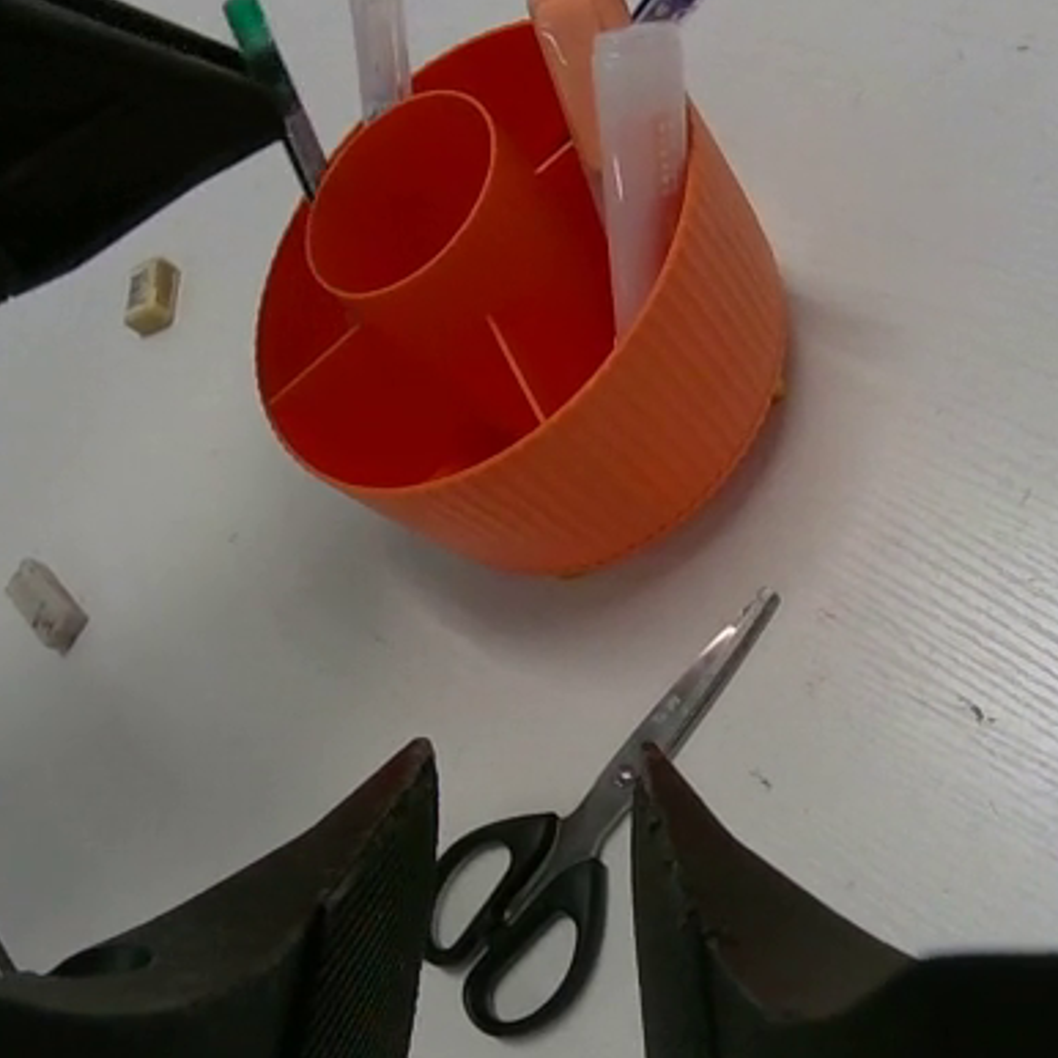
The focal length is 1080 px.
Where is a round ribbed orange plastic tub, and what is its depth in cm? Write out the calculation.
Location: (472, 404)
Opposite edges: (319, 199), (760, 427)
Size in pixels = sqrt((760 - 319)^2 + (427 - 199)^2) = 496 px
Real size ≈ 13.8 cm
Depth = focal length * real size / size in pixels = 1080 * 13.8 / 496 = 30.0 cm
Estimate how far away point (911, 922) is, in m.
0.277
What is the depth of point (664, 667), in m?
0.336
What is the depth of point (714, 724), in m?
0.322
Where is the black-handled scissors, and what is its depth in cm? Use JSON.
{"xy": [557, 878], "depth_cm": 32.7}
